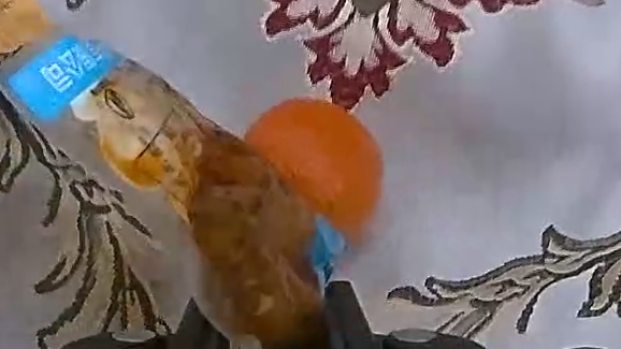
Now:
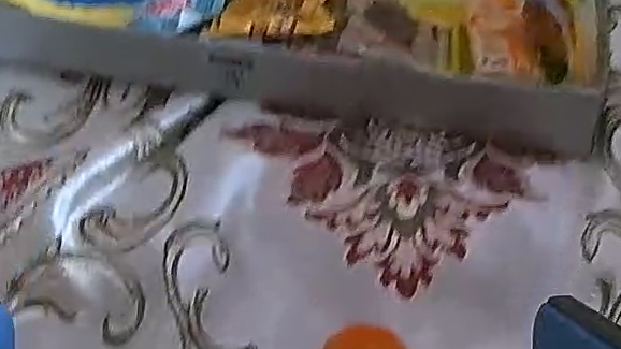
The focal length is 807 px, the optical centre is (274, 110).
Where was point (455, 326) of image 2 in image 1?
[408, 169]
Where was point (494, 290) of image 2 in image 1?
[484, 127]
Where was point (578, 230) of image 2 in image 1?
out of view
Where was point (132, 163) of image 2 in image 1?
out of view
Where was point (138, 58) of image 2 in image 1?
out of view
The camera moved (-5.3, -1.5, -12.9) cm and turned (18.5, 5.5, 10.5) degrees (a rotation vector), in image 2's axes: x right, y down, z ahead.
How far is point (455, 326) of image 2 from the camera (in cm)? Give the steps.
Same point in image 1: (408, 169)
Lens distortion: too large to triangulate
Estimated depth: about 32.1 cm
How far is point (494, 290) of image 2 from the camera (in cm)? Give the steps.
Same point in image 1: (484, 127)
Lens distortion: too large to triangulate
Estimated depth: about 32.5 cm
